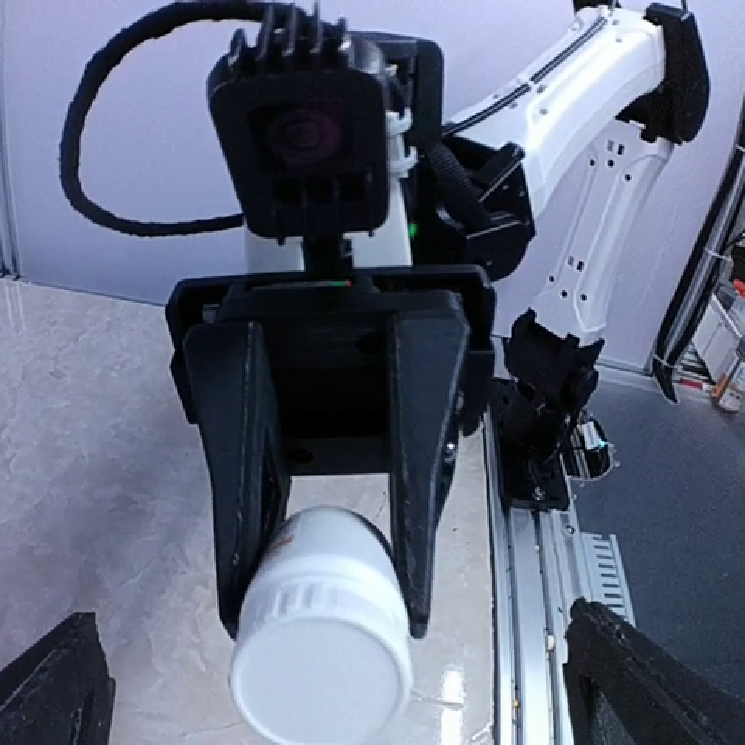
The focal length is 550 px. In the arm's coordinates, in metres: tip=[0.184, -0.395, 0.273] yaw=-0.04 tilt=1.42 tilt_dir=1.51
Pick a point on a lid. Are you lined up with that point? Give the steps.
Lid: pixel (315, 682)
Where the gripper would land if lowered vertically: (336, 644)
Error right in the image ≈ -0.004 m
Error up in the image ≈ -0.013 m
Image right, in the arm's axes = (cos(yaw), sin(yaw)) = (cos(-0.04), sin(-0.04)) = (0.999, -0.040)
Image up, in the arm's axes = (-sin(yaw), cos(yaw)) = (0.040, 0.999)
Move = error right × image right + error up × image up = -0.004 × (0.999, -0.040) + (-0.013) × (0.040, 0.999) = (-0.005, -0.013) m
New position = tip + move = (0.184, -0.395) + (-0.005, -0.013) = (0.179, -0.408) m
Length of the move = √((-0.005)² + (-0.013)²) = 0.014 m
Lined up (within 0.02 m)? 0.014 < 0.02, so yes
